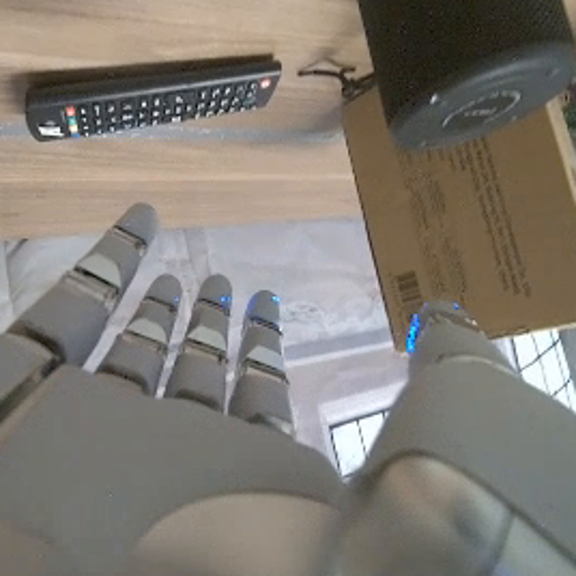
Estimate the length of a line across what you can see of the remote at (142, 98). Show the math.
Physical size: about 17.0 cm
Edge pixels: (24, 108), (277, 87)
Size in the image = sqrt((277 - 24)^2 + (108 - 87)^2) = 254 px
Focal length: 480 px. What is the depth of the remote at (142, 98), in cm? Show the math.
Distance = focal length * physical size / size in the image = 480 * 17.0 / 254 = 32.1 cm
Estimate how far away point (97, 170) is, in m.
0.444
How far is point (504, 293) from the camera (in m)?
0.332
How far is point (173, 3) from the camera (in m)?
0.261
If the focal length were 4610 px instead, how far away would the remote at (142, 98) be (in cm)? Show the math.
Distance = focal length * physical size / size in the image = 4610 * 17.0 / 254 = 308.5 cm
